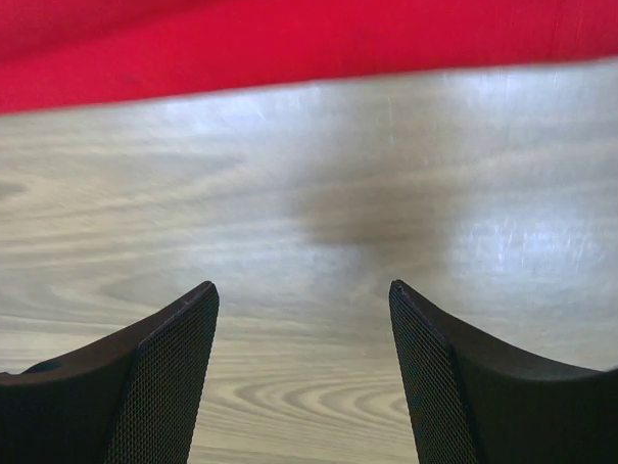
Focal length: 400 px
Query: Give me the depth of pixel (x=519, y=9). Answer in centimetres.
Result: 14.8cm
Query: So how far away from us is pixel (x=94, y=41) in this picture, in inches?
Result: 7.5in
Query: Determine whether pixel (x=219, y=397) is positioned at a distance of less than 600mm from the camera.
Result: yes
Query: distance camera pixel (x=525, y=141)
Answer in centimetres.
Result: 16.2cm
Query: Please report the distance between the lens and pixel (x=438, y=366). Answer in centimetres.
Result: 8.7cm
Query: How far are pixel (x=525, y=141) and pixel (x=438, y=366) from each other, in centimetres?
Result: 11.6cm
